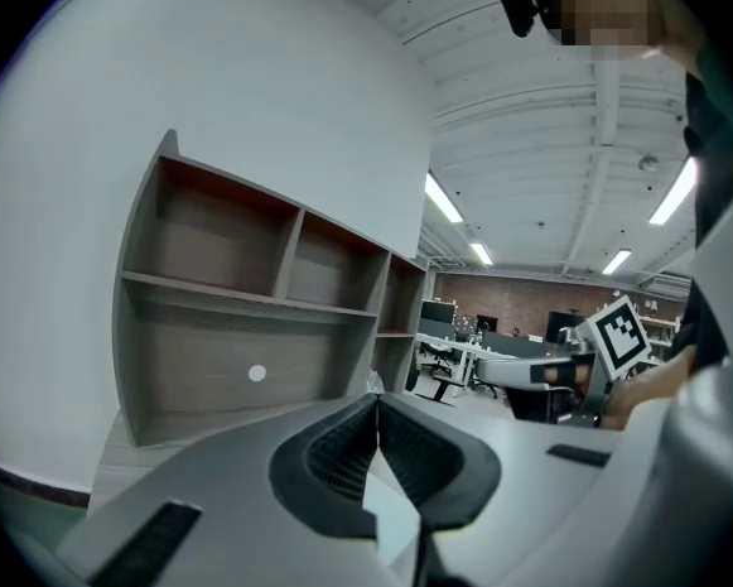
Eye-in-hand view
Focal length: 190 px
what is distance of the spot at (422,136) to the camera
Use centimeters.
The depth is 92.2 centimeters.
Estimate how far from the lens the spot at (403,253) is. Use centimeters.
Roughly 87.4 centimeters.
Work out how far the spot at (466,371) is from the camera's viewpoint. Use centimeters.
288.7 centimeters, roughly.
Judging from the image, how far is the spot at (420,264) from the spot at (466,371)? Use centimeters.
I get 295.0 centimeters.
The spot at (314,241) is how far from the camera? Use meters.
Depth: 0.567 meters.
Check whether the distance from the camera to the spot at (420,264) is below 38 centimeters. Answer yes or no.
no
